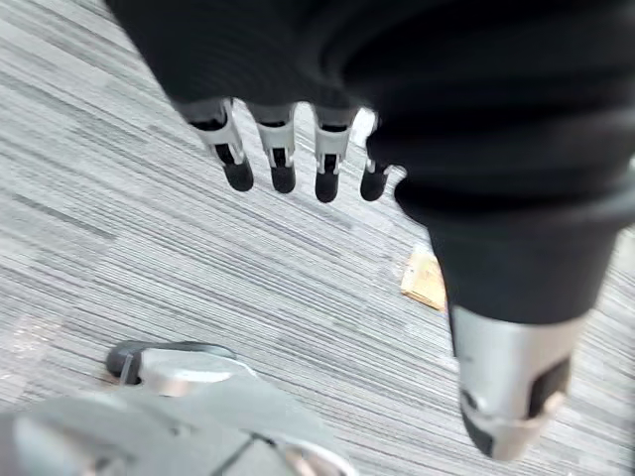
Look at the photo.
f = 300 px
With the point at (408, 212) set to zero depth, the point at (226, 292) sits at 18.4 in.
With the point at (142, 83) set to zero depth, the point at (570, 428) sits at 6.9 in.
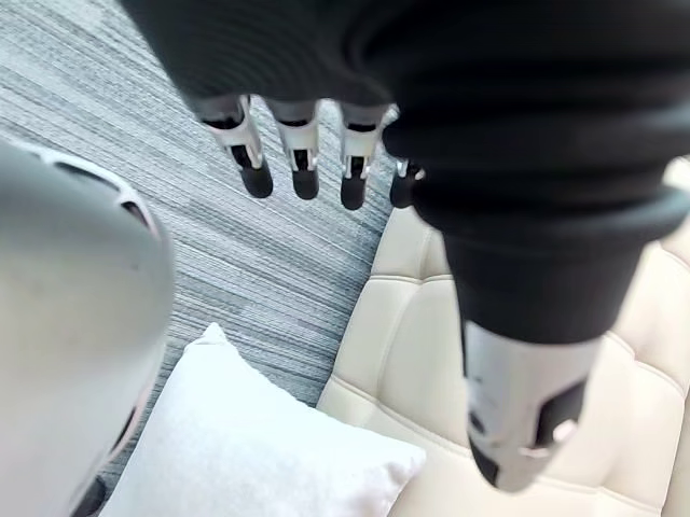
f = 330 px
With the point at (92, 198) set to zero depth, the point at (333, 289) sits at 19.0 in.
With the point at (469, 467) set to zero depth, the point at (624, 343) sits at 2.5 in.
